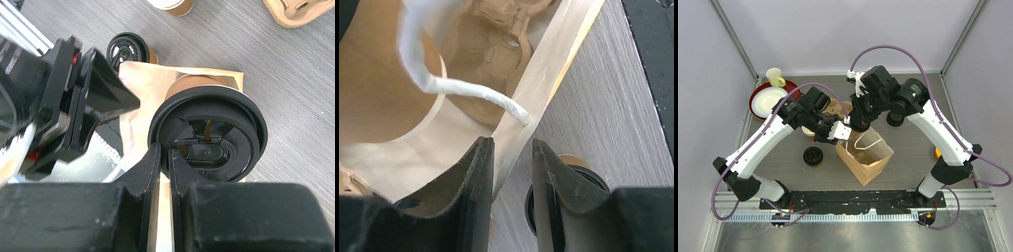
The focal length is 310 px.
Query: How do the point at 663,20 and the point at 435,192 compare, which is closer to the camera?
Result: The point at 435,192.
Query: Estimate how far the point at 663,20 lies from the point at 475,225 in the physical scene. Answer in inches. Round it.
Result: 14 inches.
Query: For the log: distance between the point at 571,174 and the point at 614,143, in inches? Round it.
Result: 12 inches.
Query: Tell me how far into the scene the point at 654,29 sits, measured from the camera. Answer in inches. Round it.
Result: 14 inches.
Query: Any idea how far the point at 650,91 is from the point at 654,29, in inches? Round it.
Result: 3 inches.
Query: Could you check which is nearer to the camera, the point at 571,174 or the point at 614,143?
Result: The point at 571,174.
